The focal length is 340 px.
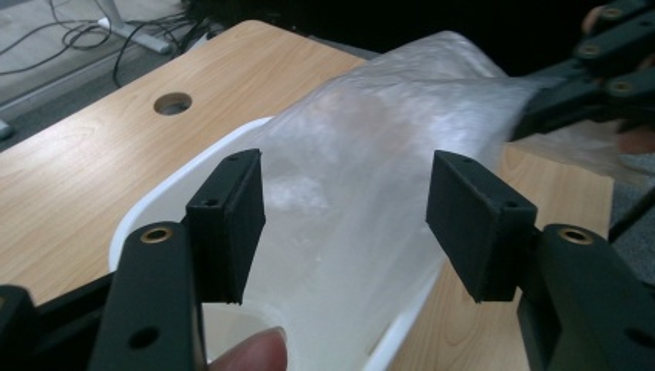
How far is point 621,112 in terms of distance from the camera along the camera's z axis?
142 millimetres

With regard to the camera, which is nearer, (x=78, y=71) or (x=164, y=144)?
(x=164, y=144)

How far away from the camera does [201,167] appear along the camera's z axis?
170 millimetres

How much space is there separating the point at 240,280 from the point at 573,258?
0.074 metres

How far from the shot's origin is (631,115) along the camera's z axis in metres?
0.144

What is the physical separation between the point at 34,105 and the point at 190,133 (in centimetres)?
146.1

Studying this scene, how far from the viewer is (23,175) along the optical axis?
0.357 m

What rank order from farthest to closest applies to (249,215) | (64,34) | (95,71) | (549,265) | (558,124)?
1. (64,34)
2. (95,71)
3. (558,124)
4. (249,215)
5. (549,265)

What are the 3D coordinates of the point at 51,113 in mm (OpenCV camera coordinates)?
(-1130, -295, 1363)

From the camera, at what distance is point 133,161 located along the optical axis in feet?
1.234

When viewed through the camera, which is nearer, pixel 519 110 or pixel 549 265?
pixel 549 265

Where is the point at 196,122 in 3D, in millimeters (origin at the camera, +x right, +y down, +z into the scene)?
(-164, -79, 422)

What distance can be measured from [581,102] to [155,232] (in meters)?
0.169

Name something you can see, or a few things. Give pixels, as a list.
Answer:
- bag (371,186)

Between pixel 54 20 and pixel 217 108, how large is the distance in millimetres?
2024

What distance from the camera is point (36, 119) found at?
1.338 meters

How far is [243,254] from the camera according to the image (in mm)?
91

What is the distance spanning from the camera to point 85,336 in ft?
0.217
